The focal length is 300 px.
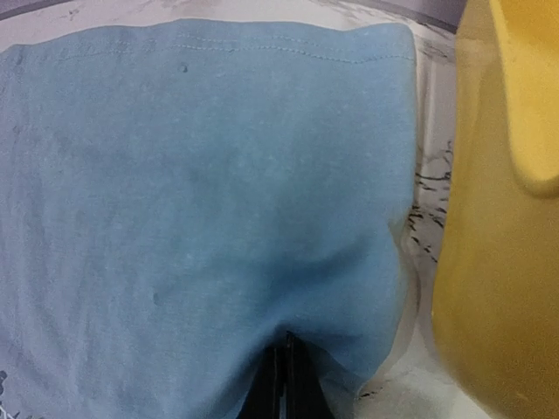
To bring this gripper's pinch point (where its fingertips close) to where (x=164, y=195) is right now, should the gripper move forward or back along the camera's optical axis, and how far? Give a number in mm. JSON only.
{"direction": "forward", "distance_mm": 19}

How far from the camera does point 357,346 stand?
9.2cm

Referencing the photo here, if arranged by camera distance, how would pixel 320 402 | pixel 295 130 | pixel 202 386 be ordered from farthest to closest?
pixel 295 130, pixel 202 386, pixel 320 402

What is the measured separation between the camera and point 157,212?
0.363ft

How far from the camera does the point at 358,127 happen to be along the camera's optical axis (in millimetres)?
113

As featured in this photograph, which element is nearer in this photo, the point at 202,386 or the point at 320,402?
the point at 320,402

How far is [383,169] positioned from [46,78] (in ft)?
0.65

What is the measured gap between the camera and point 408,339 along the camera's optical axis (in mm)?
95

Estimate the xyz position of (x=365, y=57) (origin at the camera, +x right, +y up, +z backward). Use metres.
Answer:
(0.042, 0.068, -0.120)

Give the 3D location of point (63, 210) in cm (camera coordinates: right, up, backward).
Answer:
(-9.6, -0.2, -11.5)

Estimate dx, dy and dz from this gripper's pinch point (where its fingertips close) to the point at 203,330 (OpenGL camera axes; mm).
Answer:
(-26, 8, -5)

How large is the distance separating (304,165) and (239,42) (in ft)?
0.23

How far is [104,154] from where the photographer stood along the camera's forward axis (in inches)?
4.73

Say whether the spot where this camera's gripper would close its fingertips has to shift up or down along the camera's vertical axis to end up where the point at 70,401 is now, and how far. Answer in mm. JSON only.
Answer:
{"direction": "down", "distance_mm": 35}

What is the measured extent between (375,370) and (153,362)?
0.08 meters

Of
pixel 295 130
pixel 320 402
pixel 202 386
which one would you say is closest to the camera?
pixel 320 402

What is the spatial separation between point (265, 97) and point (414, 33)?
0.09 meters

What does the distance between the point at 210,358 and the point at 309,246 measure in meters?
0.05

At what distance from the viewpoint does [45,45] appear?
149 mm

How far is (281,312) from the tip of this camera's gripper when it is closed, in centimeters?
1.7

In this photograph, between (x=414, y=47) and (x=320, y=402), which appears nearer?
(x=320, y=402)

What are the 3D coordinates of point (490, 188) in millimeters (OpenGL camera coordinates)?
(54, 5, -61)

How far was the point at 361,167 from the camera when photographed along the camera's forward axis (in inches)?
4.28

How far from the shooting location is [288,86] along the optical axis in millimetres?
120

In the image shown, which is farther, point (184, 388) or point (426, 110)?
point (426, 110)

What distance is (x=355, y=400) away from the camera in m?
0.09

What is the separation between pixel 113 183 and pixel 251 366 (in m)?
0.09
